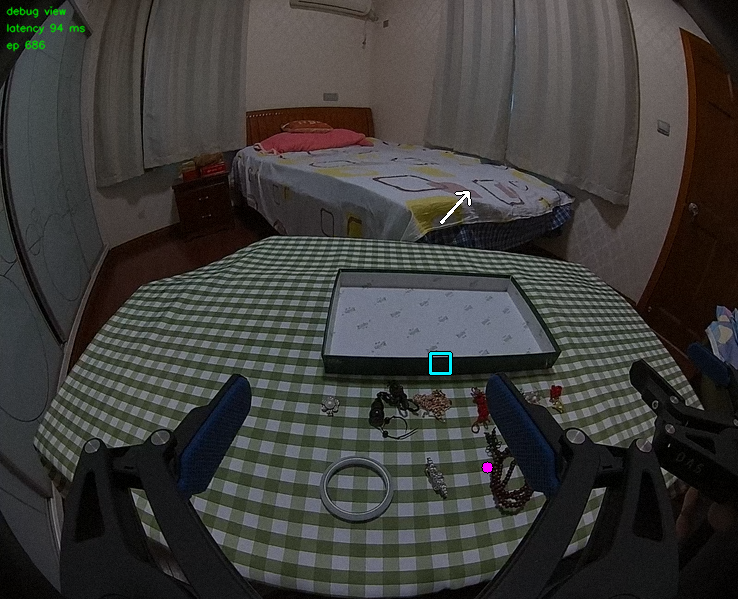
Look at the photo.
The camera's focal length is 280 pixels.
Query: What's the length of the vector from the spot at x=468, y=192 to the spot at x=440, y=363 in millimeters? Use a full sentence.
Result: The spot at x=440, y=363 lies at a distance from the spot at x=468, y=192 of about 822 mm.
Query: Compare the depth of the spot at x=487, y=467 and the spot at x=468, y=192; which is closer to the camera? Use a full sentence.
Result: Comparing the spot at x=487, y=467 and the spot at x=468, y=192, the smaller distance from the camera belongs to the spot at x=487, y=467.
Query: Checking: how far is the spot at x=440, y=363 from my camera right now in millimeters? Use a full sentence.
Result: Judging by eye, the spot at x=440, y=363 is 333 mm from the camera.
